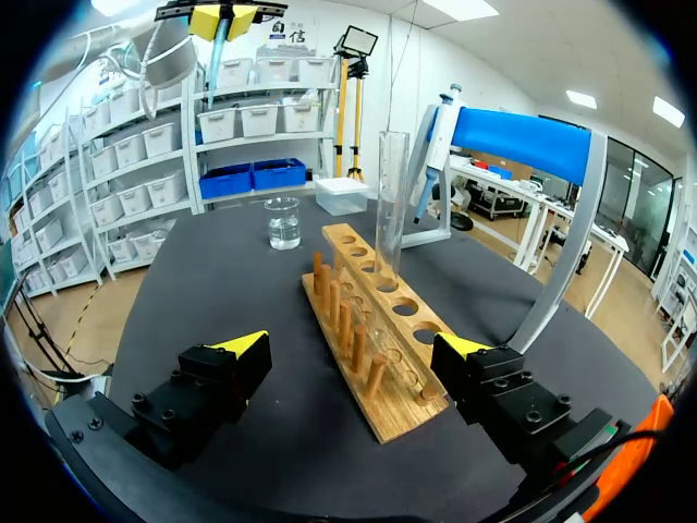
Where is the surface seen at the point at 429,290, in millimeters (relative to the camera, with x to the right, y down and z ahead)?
(112, 53, 323)

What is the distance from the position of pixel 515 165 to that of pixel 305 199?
3.15 metres

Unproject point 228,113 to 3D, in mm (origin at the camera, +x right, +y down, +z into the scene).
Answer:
(-879, -986, 1218)

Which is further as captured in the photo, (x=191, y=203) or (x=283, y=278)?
(x=191, y=203)

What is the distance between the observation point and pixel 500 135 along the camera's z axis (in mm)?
220

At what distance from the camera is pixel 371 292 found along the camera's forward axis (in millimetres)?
188

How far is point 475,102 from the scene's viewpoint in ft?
8.68

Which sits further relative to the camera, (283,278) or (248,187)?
(248,187)

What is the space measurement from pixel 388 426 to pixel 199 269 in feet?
1.24

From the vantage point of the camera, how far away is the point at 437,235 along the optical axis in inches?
18.03

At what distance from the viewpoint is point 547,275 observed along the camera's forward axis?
168.2cm

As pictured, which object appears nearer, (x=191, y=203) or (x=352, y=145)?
(x=191, y=203)

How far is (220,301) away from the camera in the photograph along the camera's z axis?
0.28 metres

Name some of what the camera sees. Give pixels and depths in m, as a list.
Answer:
- pipette [440, 133]: 0.276 m

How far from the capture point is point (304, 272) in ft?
1.16

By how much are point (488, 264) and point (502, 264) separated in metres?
0.04

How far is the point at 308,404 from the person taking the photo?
17.4 centimetres

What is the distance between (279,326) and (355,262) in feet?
0.40
